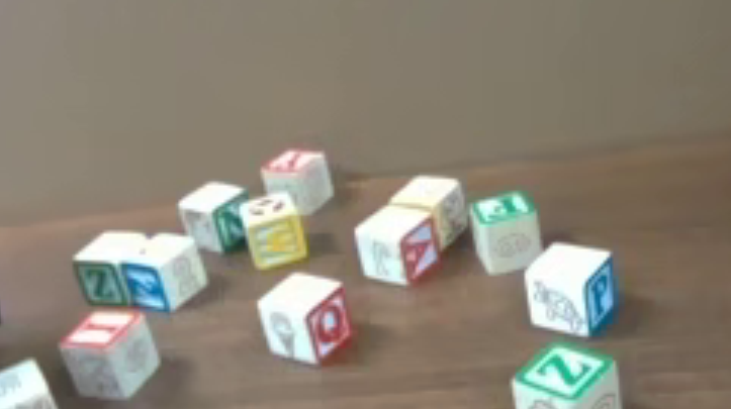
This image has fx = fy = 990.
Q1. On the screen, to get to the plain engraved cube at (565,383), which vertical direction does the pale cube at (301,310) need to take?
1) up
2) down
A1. 2) down

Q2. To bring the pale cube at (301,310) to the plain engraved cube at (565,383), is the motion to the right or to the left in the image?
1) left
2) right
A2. 2) right

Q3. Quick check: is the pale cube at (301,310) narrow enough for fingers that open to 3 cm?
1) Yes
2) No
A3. 2) No

